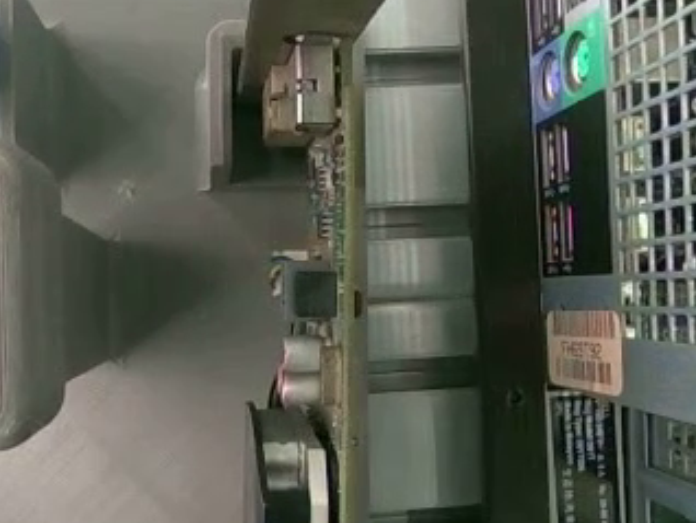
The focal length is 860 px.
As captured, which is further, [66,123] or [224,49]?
[66,123]

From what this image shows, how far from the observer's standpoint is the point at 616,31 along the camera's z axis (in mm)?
178

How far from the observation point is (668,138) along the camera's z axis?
0.160 metres

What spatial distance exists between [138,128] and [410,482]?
116 millimetres

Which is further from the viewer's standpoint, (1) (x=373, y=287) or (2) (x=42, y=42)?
(1) (x=373, y=287)

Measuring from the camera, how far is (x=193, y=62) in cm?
22.0

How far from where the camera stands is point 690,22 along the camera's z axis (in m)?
0.152

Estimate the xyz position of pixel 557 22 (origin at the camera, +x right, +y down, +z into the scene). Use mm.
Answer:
(47, -54, 204)

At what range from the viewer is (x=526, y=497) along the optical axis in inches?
8.45

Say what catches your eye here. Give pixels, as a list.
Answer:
- graphics card [320,333]

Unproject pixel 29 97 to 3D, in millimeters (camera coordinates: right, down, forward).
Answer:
(-70, -36, 186)

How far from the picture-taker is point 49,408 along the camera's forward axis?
81 mm

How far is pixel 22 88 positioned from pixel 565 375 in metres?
0.138

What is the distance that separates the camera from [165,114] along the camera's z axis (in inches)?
8.60

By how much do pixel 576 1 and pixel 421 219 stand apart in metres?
0.065

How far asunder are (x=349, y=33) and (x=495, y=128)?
0.290 ft

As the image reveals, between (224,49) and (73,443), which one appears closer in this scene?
(224,49)

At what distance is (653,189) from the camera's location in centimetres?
16.6
